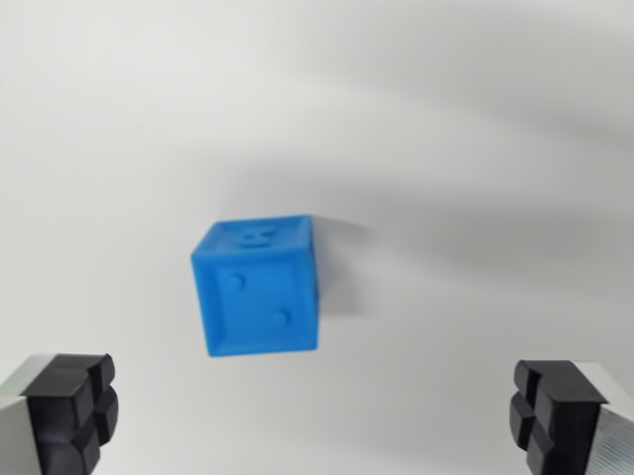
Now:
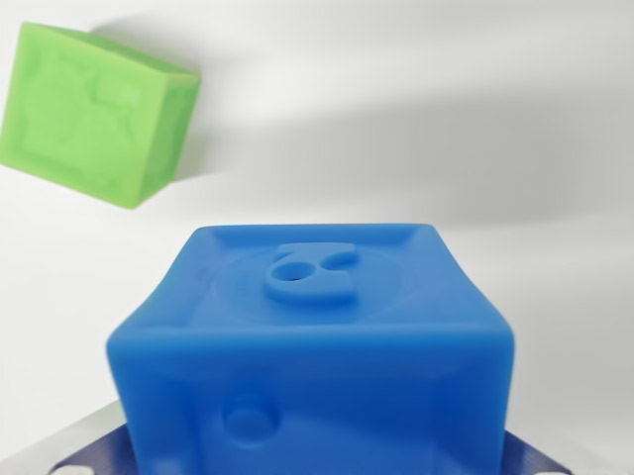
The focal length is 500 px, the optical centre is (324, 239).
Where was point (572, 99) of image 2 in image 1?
[327, 58]
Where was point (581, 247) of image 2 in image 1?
[303, 201]
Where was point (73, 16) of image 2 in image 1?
out of view
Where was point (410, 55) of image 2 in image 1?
out of view
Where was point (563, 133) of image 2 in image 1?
[312, 87]
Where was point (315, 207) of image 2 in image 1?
[65, 64]
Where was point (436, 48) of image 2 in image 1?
out of view
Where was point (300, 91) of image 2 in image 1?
out of view
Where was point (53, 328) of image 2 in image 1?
out of view
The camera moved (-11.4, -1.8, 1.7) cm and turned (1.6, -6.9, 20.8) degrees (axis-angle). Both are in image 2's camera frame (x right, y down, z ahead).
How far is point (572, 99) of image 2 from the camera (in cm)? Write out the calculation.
Match in image 1: (327, 58)
Lens distortion: small
With the camera's turn undone = (327, 58) rotated by (-1.6, 6.9, -20.8) degrees = (324, 73)
Disparity in x = 324 - 572 = -248 px
Pixels from centre = 324 - 324 = 0 px
Depth = (focal length * move right - pixels from centre * move ahead) / disparity = (500 * (-11.4) - 0 * 1.7) / (-248) = (-5700 - 0) / (-248) = -5700 / (-248) = 23.0 cm
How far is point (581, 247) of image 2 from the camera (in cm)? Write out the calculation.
Match in image 1: (303, 201)
Lens distortion: small
With the camera's turn undone = (303, 201) rotated by (-1.6, 6.9, -20.8) degrees = (352, 214)
Disparity in x = 352 - 581 = -229 px
Pixels from centre = 352 - 324 = 28 px
Depth = (focal length * move right - pixels from centre * move ahead) / disparity = (500 * (-11.4) - 28 * 1.7) / (-229) = (-5700 - 47.6) / (-229) = -5747.6 / (-229) = 25.1 cm
